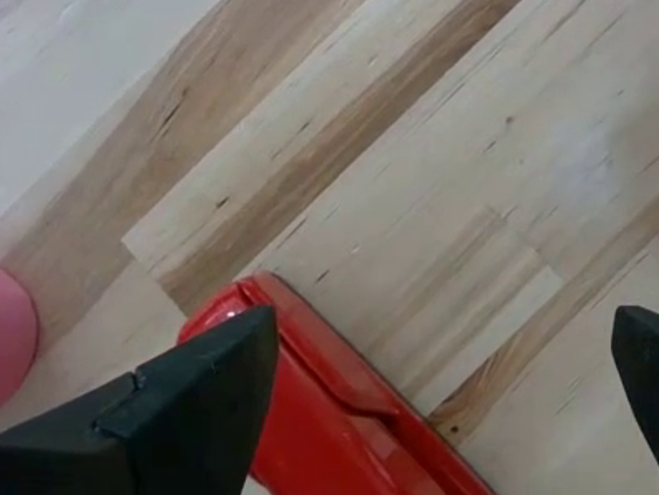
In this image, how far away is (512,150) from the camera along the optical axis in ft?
0.639

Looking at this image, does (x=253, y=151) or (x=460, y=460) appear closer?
(x=460, y=460)

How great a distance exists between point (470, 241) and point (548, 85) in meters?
0.066

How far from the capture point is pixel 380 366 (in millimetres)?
200

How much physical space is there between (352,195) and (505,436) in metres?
0.105

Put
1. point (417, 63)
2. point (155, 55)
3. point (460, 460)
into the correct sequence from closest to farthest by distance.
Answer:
1. point (460, 460)
2. point (417, 63)
3. point (155, 55)

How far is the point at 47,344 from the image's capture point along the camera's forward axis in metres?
0.229

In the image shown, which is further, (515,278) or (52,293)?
(52,293)

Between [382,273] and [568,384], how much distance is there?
0.079 meters

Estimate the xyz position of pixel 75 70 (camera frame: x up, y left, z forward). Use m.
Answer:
(0.074, 0.104, 0.235)

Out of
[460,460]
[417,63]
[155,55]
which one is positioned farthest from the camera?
[155,55]

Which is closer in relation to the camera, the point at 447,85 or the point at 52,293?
the point at 447,85

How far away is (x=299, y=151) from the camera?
21.2cm

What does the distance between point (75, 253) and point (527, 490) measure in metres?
0.197

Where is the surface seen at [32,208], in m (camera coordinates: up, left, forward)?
(0.016, 0.120, 0.235)

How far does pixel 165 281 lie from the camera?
22.0 centimetres

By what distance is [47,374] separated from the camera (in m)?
0.228

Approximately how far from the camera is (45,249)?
0.232m

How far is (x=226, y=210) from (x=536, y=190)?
4.71 inches

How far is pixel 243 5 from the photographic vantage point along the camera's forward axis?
0.222 metres

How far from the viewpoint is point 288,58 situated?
0.216 metres

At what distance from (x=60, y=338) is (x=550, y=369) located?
0.625 ft

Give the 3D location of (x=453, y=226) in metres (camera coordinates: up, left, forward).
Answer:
(0.008, -0.047, 0.198)
